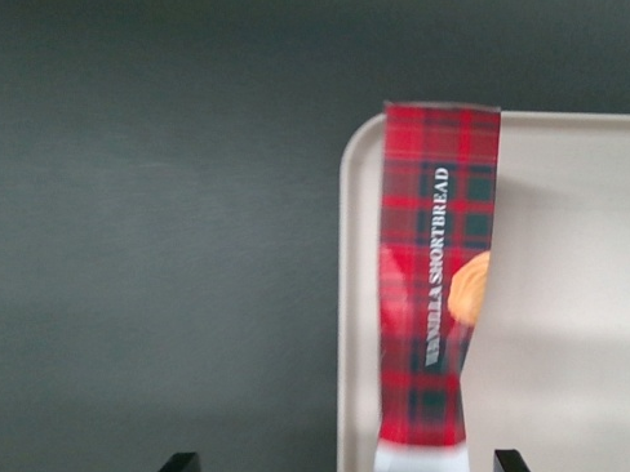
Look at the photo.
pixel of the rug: No rug in view.
